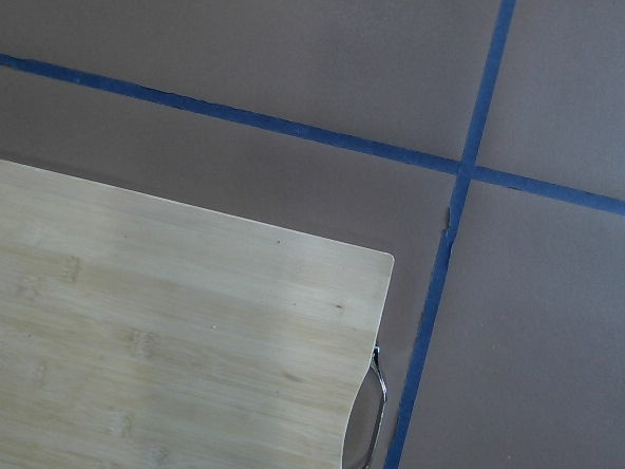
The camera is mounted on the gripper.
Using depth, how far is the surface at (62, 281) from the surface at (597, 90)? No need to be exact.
Roughly 407 millimeters.
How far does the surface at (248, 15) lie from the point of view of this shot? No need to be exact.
Roughly 356 millimeters.
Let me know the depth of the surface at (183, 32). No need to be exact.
Roughly 356 millimeters.
